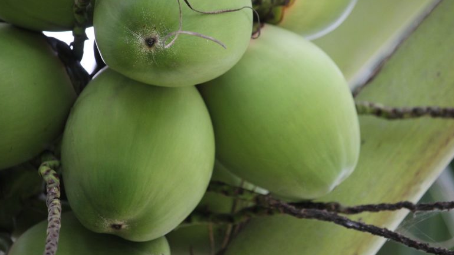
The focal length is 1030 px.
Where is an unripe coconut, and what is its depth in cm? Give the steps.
Position in the image: (284, 116)
Edges: (250, 43), (322, 195)
Apparent size = √((322 - 250)² + (195 - 43)²) = 168 px
Physical size ≈ 20.0 cm
Distance from the camera = focal length × physical size / apparent size = 1030 × 20.0 / 168 = 122.6 cm
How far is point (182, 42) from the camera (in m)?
1.083
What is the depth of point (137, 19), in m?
1.079
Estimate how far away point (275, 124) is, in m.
1.200
